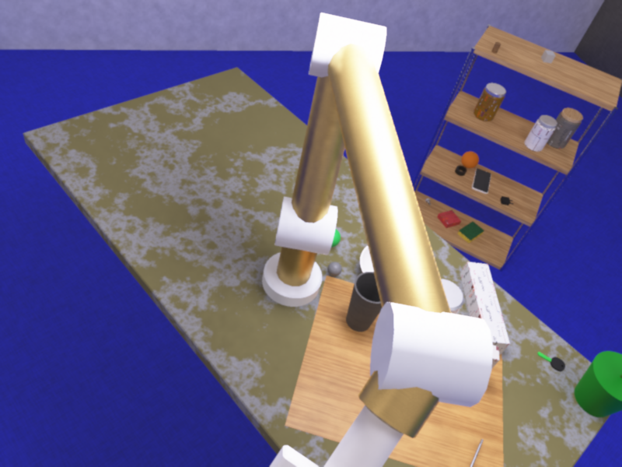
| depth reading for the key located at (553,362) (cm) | 103.3 |
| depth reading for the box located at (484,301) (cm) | 105.0 |
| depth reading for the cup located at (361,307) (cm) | 93.7 |
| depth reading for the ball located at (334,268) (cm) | 105.7 |
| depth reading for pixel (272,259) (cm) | 103.2 |
